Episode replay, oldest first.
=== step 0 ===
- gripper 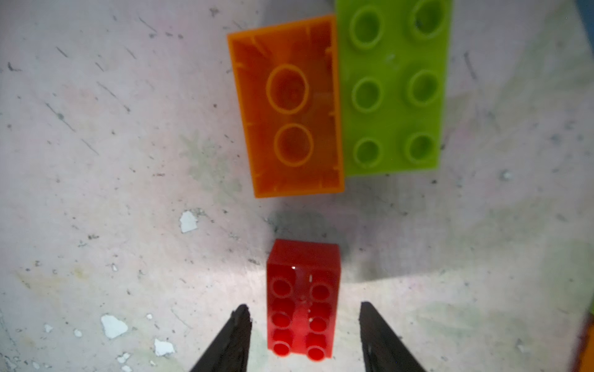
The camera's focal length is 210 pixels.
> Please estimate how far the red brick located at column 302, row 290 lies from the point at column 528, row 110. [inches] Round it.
4
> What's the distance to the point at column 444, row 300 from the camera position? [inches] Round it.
4
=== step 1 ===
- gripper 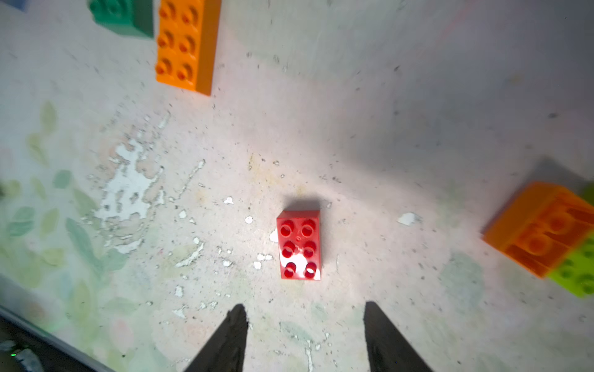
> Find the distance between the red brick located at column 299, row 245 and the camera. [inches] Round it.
6
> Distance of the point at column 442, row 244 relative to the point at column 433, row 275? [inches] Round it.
1
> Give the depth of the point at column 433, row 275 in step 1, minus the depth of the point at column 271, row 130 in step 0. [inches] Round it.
4
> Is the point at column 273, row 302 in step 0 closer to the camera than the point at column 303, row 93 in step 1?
Yep
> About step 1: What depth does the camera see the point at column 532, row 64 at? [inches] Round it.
5
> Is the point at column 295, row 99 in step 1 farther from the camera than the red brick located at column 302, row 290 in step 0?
Yep
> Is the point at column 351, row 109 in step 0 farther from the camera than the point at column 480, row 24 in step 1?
Nope
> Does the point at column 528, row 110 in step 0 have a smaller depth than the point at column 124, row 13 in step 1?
Yep
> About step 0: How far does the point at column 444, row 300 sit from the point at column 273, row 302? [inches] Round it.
3
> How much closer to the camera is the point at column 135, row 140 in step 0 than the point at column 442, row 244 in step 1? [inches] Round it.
2
